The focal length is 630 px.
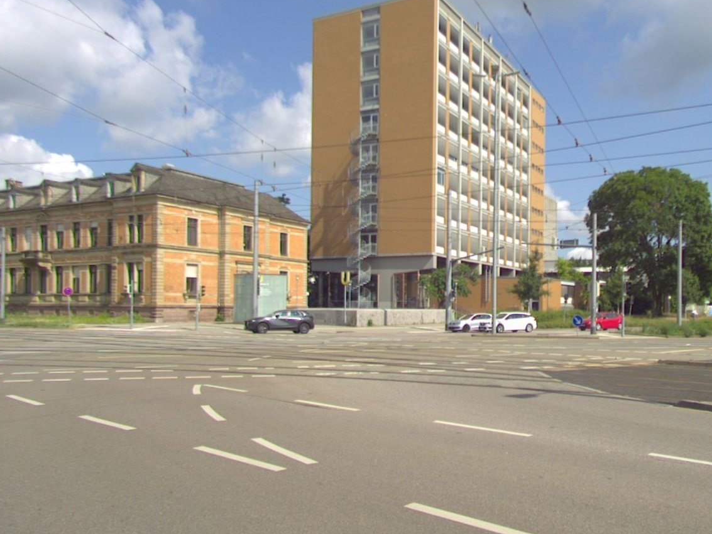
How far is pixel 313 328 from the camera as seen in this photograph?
4088cm

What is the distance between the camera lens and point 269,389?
11882mm

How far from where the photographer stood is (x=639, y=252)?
7355 centimetres

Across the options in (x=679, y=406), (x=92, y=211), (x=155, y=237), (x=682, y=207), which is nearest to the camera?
(x=679, y=406)

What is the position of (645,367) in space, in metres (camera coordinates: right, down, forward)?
(8.20, 2.75, 16.84)

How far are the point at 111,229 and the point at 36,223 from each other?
11141 mm

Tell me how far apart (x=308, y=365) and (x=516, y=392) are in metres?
7.30

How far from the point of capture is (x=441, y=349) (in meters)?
24.1

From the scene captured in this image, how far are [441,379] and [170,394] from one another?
5657 millimetres

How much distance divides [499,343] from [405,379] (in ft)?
51.7

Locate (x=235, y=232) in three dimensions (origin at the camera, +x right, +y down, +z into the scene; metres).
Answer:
(-11.50, -3.15, 63.27)

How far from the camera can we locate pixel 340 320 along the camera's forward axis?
52.5 metres

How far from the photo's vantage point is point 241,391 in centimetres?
1148

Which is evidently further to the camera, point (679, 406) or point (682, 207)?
point (682, 207)

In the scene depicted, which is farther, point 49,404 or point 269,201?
point 269,201

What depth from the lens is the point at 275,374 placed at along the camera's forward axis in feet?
49.4

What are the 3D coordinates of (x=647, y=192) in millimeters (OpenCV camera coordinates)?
(36844, -9272, 75728)

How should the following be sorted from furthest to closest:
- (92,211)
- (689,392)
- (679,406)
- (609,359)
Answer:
(92,211)
(609,359)
(689,392)
(679,406)

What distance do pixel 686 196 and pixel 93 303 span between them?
217 feet

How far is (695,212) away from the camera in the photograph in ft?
232

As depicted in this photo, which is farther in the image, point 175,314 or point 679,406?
point 175,314

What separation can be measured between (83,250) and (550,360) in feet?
181

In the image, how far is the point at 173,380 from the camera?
13.8 m
